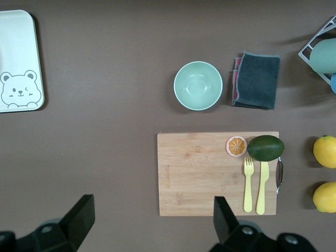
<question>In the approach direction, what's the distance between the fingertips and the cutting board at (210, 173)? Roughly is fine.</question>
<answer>The cutting board at (210, 173): 0.39 m.</answer>
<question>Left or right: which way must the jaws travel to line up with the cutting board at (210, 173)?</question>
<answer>Right for the cutting board at (210, 173).</answer>
